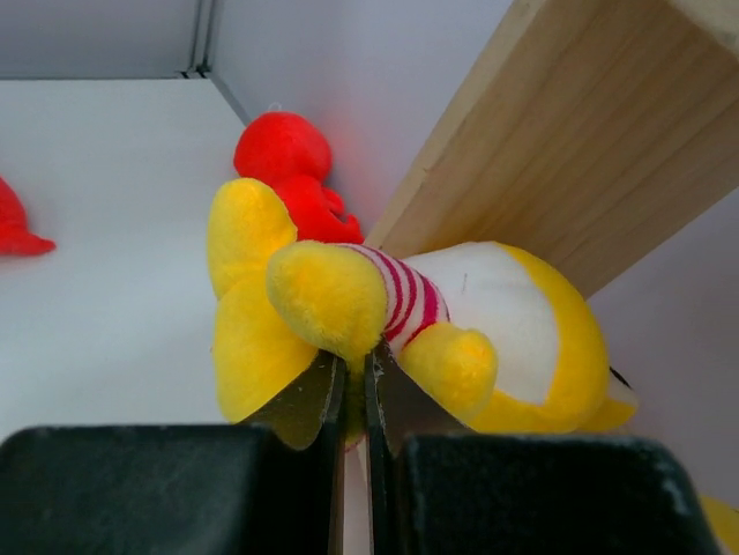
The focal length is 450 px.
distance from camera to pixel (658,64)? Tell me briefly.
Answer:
Relative to the camera, pixel (658,64) sits at a depth of 16.9 cm.
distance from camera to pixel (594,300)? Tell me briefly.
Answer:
Relative to the camera, pixel (594,300) sits at a depth of 41.4 cm.
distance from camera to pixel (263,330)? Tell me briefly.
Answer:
Relative to the camera, pixel (263,330) sits at a depth of 14.0 cm.
